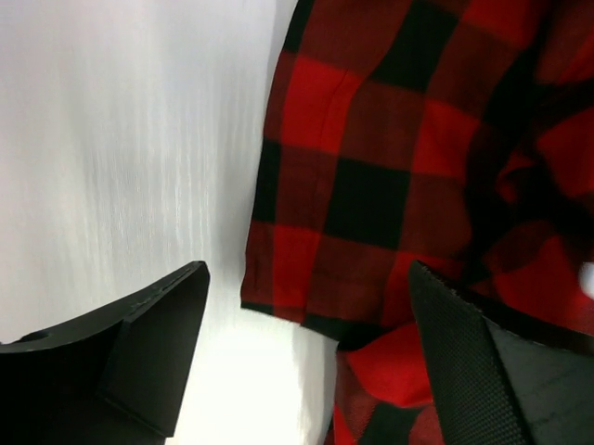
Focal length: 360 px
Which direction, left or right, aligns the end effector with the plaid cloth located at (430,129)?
Right.
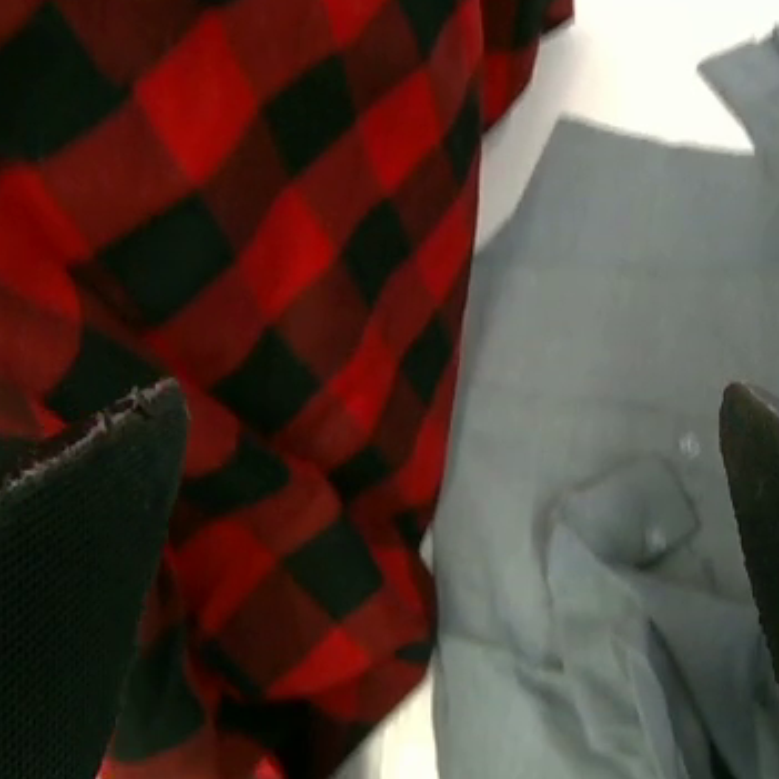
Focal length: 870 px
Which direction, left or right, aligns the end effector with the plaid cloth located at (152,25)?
Left.
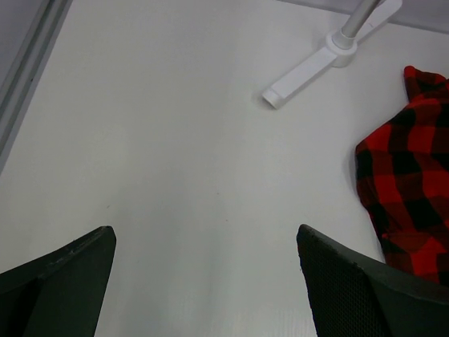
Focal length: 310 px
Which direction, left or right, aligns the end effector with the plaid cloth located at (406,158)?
Right.
